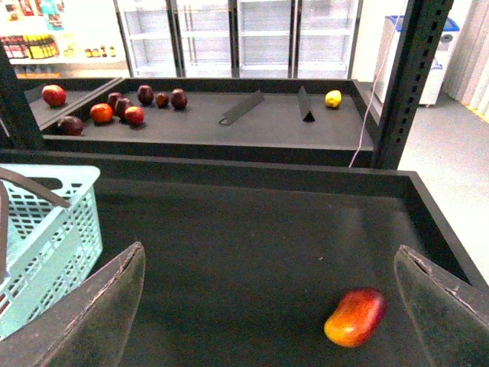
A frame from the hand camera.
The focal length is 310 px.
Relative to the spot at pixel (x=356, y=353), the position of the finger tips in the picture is higher.
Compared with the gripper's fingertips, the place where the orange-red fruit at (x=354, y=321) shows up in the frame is lower.
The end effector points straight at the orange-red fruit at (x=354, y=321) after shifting 15.3 centimeters right and 32.4 centimeters down.
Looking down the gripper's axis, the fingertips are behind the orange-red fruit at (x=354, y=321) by 21.1 centimeters.
